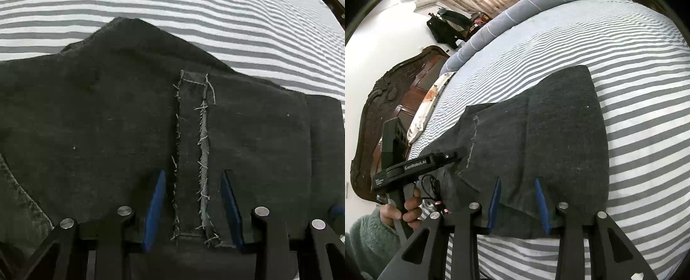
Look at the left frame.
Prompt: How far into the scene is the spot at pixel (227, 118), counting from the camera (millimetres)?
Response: 154

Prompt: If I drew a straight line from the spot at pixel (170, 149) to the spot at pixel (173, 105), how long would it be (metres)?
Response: 0.03

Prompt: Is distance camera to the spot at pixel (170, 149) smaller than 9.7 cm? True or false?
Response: False

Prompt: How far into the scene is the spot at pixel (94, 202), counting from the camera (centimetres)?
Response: 12

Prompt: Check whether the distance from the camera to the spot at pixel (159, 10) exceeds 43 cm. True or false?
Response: False

